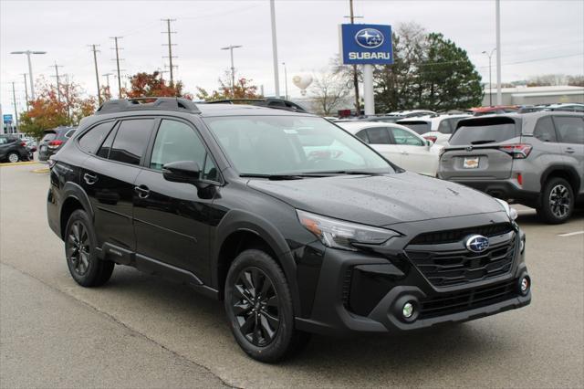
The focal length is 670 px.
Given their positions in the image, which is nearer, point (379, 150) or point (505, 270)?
point (505, 270)

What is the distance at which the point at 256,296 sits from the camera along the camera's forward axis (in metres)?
4.50

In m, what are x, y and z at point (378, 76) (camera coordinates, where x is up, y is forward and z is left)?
(13.66, 77.31, -9.97)

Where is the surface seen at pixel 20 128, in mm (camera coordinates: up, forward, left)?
(5081, 51375, 20852)

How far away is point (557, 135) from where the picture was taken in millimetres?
10664

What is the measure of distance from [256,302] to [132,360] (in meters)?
0.99

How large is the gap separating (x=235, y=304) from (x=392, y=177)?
155 cm

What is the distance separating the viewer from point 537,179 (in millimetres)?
10133

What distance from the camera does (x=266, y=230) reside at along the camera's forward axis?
4.32 m

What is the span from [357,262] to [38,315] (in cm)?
329

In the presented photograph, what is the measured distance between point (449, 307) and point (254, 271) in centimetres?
129

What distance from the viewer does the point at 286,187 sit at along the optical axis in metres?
4.57

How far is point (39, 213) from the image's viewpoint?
13258 millimetres

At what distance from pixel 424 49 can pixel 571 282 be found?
2995 inches

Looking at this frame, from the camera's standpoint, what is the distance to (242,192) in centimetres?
467

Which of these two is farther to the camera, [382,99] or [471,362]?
[382,99]

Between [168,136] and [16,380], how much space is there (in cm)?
228

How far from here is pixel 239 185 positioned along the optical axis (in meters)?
4.73

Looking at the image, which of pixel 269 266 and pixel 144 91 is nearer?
pixel 269 266

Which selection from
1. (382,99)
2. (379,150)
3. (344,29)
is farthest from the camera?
(382,99)

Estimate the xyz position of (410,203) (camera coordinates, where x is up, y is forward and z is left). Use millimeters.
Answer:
(-56, 4336, -766)

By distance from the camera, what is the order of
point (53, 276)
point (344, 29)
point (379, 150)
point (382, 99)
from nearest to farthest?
1. point (53, 276)
2. point (379, 150)
3. point (344, 29)
4. point (382, 99)

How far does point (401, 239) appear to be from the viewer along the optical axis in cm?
399
